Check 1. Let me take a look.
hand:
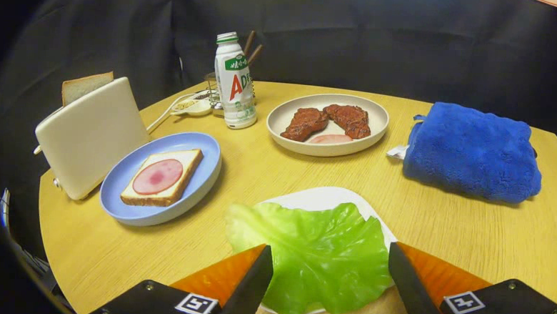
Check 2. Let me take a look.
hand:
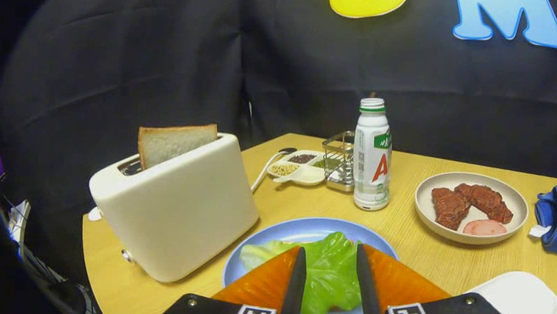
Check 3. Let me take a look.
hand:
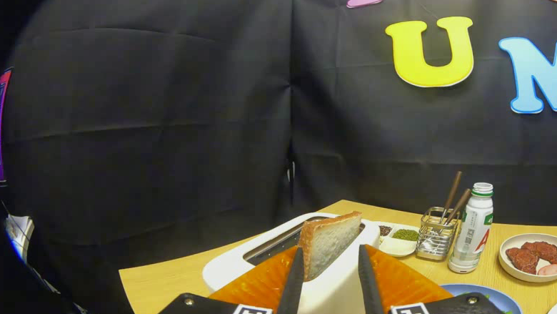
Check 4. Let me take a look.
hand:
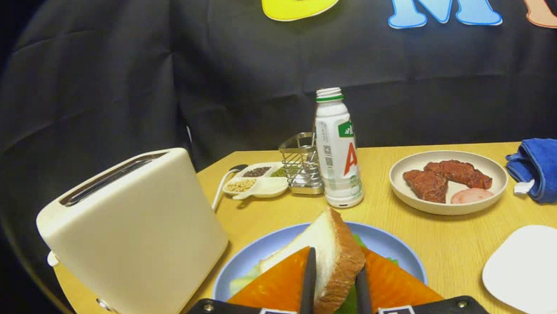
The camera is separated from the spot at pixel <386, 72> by 554 mm.
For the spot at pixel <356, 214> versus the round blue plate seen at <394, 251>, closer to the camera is the round blue plate seen at <394, 251>.
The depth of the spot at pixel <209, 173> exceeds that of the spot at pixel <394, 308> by 606 mm.
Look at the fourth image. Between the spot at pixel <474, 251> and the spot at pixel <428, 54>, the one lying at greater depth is the spot at pixel <428, 54>.
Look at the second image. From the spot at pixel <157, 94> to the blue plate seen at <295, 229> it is 848 mm.
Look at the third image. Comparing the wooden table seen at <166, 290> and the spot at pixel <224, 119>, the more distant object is the spot at pixel <224, 119>.
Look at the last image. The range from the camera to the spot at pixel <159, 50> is 868 mm.
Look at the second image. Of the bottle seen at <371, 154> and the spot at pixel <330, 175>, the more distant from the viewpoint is the spot at pixel <330, 175>.
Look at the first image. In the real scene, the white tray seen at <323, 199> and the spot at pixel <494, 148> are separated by 224 mm, point to point.
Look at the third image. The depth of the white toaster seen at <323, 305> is 138 mm.
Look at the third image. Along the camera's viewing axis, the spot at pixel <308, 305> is 132 mm out.
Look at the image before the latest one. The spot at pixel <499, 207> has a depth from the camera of 451 mm.
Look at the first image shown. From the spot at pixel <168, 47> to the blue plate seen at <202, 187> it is 1106 mm.
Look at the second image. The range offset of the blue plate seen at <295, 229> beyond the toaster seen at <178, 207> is 62 mm.
